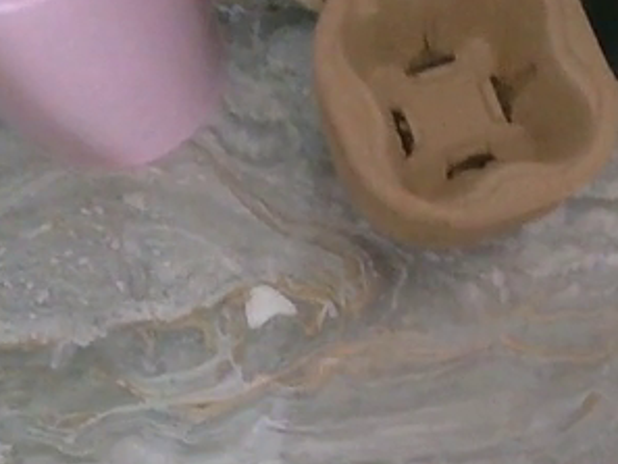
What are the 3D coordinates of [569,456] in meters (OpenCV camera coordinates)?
(0.116, 0.100, 0.346)

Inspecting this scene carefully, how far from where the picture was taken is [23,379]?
366mm

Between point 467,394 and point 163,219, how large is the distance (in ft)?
0.52

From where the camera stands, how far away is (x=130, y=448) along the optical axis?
1.170ft

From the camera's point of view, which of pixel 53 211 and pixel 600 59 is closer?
pixel 600 59

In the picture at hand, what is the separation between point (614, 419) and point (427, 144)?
0.15 m

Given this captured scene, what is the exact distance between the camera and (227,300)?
0.37m

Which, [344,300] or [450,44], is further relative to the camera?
[344,300]

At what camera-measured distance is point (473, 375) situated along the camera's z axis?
1.172 ft

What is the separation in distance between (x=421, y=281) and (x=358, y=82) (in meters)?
0.10

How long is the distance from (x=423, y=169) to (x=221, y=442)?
14.5 centimetres

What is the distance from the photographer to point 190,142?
38.9 centimetres

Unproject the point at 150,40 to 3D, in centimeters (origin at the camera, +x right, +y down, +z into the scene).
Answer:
(-5.5, -6.8, 31.1)

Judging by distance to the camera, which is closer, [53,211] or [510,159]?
[510,159]

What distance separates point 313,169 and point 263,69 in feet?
0.18

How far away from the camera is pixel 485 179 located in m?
0.30

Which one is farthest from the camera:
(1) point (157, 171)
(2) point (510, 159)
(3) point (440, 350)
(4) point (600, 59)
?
(1) point (157, 171)

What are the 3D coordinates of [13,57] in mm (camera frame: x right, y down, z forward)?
(-93, -55, 284)

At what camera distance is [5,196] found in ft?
1.27

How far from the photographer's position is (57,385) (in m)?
0.36

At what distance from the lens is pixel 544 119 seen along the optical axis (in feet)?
1.07

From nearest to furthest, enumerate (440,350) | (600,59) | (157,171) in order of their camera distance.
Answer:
(600,59) → (440,350) → (157,171)

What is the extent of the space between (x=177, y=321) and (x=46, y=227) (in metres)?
0.07
